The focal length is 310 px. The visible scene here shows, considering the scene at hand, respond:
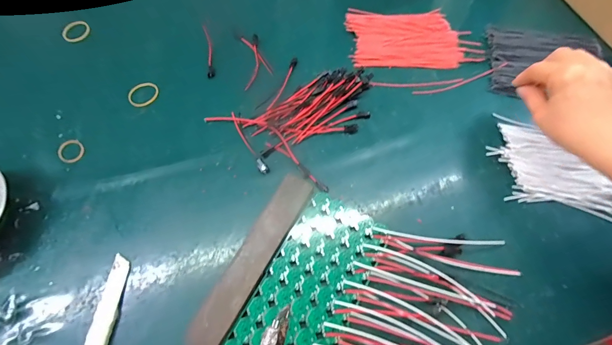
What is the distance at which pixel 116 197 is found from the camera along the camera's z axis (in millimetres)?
364

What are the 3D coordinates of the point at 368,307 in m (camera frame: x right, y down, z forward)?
(0.062, 0.135, 0.311)

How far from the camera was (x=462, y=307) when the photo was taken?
315mm

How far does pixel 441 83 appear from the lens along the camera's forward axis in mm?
444

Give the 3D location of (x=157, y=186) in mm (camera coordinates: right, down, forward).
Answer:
(-177, 16, 372)

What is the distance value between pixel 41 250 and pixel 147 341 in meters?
0.164

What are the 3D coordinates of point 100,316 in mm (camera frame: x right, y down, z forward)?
(-207, 145, 315)

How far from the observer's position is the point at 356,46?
0.470m

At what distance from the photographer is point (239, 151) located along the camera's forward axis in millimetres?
396

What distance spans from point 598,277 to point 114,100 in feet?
2.009

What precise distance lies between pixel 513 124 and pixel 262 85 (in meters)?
0.337

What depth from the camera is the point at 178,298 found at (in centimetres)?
32.3

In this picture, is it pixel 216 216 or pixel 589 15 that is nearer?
pixel 216 216

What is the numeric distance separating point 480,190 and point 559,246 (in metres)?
0.097

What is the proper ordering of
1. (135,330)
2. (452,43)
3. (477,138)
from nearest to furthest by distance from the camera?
(135,330), (477,138), (452,43)

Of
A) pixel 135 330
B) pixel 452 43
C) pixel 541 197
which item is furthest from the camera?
pixel 452 43

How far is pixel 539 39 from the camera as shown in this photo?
451mm

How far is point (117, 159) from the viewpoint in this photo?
38.9 cm

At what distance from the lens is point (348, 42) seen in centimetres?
47.5

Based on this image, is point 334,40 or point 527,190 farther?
point 334,40

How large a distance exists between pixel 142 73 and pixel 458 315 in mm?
494

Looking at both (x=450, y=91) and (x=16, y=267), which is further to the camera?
(x=450, y=91)

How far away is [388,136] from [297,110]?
123 millimetres
